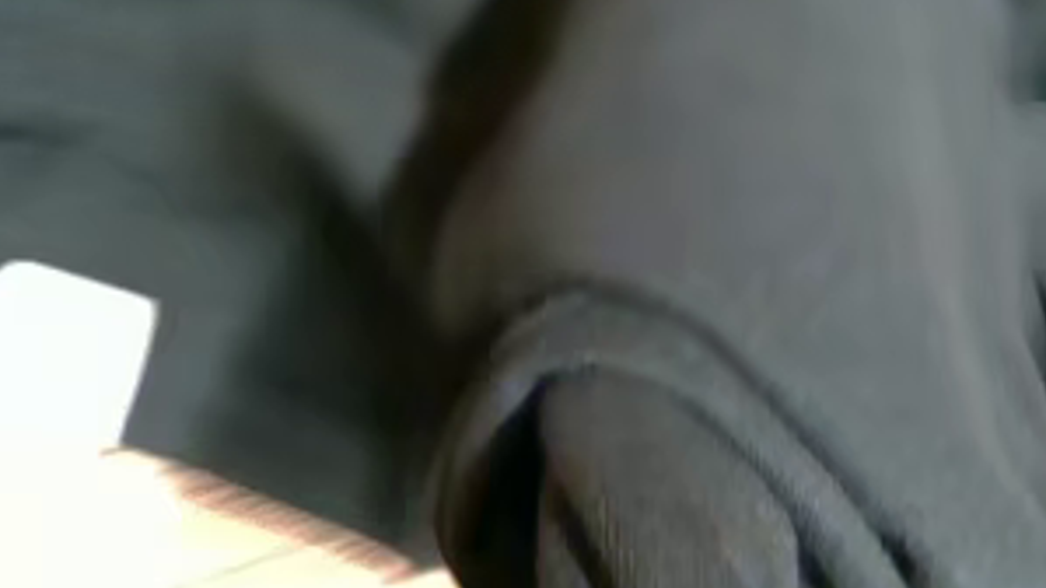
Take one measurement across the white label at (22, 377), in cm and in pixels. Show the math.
Real span: about 3.6 cm
Edges: (9, 444), (45, 266)
Span in pixels = sqrt((45 - 9)^2 + (444 - 266)^2) = 182 px
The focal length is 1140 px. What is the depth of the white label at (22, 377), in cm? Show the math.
Distance from the camera = focal length * real span / span in pixels = 1140 * 3.6 / 182 = 22.5 cm
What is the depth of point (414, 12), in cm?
25.7
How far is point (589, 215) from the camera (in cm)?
18.7
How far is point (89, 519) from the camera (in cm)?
22.8
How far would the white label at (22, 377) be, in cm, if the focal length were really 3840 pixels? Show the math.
Distance from the camera = focal length * real span / span in pixels = 3840 * 3.6 / 182 = 76.0 cm
